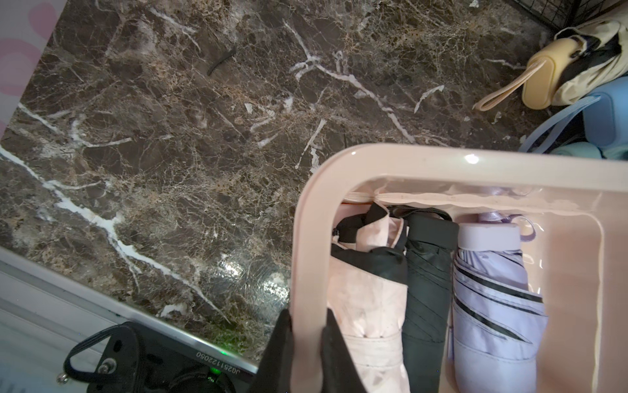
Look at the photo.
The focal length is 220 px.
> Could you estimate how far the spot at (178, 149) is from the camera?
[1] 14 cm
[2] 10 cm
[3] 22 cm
[3] 22 cm
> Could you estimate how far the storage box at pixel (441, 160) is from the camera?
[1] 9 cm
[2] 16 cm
[1] 9 cm
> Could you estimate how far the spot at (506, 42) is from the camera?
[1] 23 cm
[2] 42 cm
[1] 23 cm
